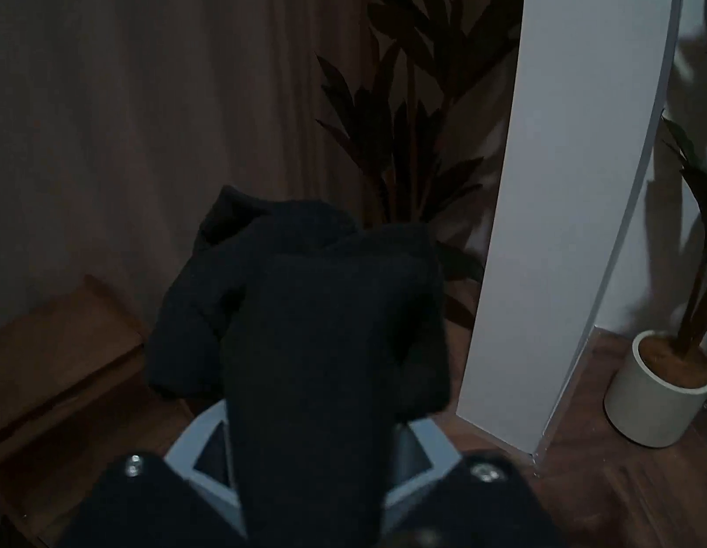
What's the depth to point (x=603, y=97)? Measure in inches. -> 23.4 in
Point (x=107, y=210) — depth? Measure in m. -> 0.918 m
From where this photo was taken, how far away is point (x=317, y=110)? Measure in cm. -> 124.4 cm
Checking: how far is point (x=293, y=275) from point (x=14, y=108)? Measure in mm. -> 925 mm
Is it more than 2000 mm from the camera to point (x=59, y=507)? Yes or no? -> no
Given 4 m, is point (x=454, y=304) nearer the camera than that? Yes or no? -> yes
